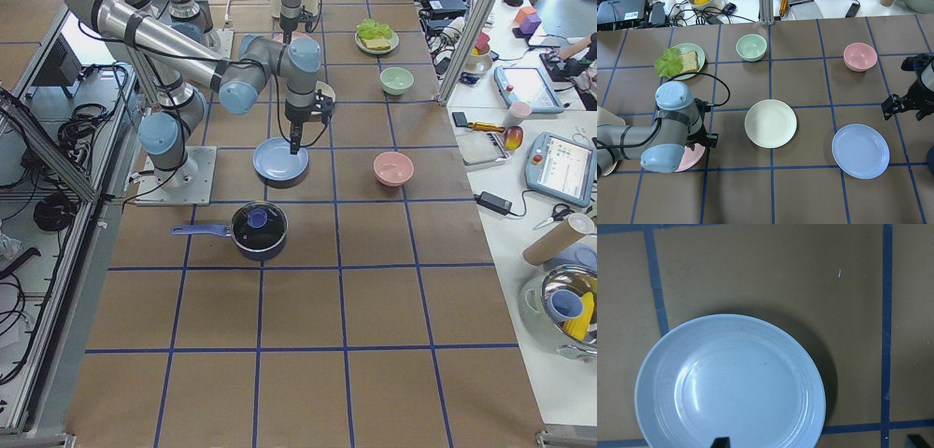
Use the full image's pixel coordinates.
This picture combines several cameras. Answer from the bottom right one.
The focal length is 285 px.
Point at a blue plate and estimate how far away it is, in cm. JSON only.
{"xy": [729, 395], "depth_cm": 32.0}
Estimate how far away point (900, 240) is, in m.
0.286
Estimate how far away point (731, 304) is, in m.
0.301
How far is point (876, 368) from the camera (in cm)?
31.8
